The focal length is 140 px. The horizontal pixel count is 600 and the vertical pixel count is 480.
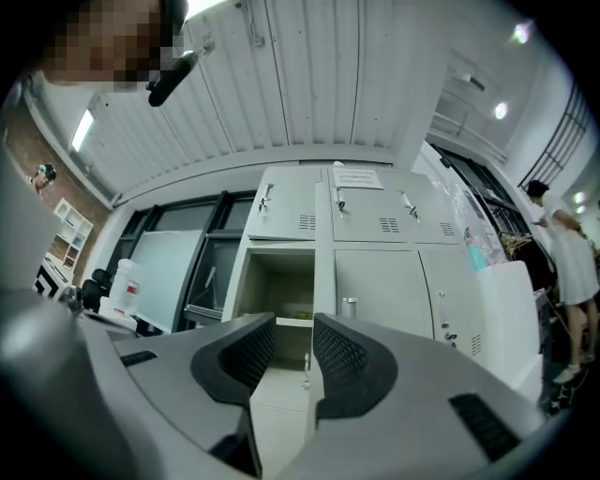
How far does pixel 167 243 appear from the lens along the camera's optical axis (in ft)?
5.08

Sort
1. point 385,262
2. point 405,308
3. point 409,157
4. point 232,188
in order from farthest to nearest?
point 232,188
point 409,157
point 385,262
point 405,308

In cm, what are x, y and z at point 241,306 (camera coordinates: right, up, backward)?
(-17.5, -19.7, -41.3)

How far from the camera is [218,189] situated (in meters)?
1.75

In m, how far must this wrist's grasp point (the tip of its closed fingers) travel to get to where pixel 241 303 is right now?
0.37

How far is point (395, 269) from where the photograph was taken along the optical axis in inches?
14.72

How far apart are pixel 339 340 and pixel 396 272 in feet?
1.30

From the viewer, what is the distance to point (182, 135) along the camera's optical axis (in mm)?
1242

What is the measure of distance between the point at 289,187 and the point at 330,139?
133.0cm

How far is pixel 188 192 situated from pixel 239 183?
2.984ft

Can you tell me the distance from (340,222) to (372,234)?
0.12 meters

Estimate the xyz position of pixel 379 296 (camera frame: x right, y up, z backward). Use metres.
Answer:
(0.225, -0.145, -0.344)

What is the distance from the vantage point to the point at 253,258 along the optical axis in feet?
1.65

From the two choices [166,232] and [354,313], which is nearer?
[354,313]

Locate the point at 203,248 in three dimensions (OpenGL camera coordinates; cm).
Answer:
(-97.8, -5.3, -134.3)

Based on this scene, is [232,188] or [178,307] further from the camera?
[232,188]

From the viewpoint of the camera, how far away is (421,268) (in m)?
0.36

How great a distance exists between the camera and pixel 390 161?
1.32 m

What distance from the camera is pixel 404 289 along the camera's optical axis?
34.2 centimetres

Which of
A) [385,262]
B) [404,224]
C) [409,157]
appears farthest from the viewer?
[409,157]

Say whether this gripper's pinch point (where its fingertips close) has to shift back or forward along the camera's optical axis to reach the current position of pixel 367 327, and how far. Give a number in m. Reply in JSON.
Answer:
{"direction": "back", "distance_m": 0.028}

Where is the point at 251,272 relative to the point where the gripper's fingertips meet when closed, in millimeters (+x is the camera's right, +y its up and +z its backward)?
(-155, -49, -385)

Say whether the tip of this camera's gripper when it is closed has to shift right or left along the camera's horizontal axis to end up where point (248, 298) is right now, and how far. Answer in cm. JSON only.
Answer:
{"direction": "left", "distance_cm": 16.0}

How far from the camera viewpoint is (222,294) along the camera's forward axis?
133.9 cm

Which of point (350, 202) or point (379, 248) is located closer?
point (379, 248)

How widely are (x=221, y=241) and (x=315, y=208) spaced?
128.4 centimetres

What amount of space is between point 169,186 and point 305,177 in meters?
2.33
